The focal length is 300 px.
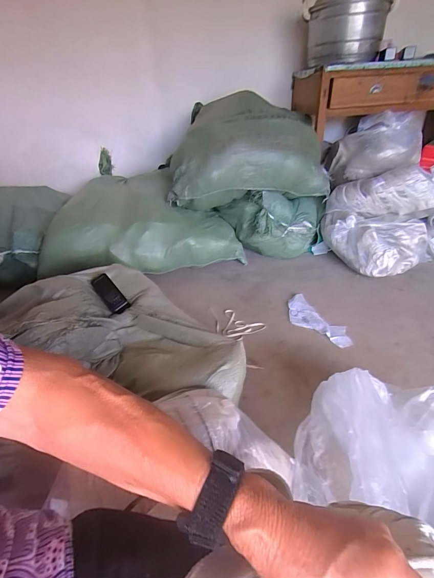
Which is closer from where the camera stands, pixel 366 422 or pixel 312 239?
pixel 366 422

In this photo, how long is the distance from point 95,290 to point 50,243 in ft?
1.894

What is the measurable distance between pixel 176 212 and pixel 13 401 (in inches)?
53.56

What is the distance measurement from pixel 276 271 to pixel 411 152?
2.673 ft

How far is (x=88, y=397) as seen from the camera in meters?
0.216

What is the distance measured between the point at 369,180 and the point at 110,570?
1.607 m

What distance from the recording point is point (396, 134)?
138.9 centimetres

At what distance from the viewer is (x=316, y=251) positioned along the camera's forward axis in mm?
1554

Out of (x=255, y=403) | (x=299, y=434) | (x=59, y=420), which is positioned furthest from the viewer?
(x=255, y=403)

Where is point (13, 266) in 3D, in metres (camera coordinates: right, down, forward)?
(-0.925, -0.104, 1.363)

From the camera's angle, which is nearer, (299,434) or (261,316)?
(299,434)

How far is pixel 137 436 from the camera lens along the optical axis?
207 mm

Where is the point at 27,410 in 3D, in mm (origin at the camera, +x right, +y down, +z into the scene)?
(-130, 83, 205)

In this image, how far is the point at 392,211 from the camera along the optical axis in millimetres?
1381

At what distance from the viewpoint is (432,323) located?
41.00 inches

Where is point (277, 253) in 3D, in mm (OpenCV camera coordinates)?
(309, -181, 1528)

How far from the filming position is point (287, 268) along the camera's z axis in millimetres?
1464

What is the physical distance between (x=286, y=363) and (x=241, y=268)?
64.7 centimetres

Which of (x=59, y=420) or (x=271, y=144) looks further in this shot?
(x=271, y=144)

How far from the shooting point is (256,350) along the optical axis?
1001mm

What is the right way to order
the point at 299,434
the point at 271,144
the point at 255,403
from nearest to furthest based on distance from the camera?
the point at 299,434, the point at 255,403, the point at 271,144

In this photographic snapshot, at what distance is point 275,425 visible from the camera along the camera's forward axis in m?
0.769

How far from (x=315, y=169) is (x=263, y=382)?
102.5 centimetres
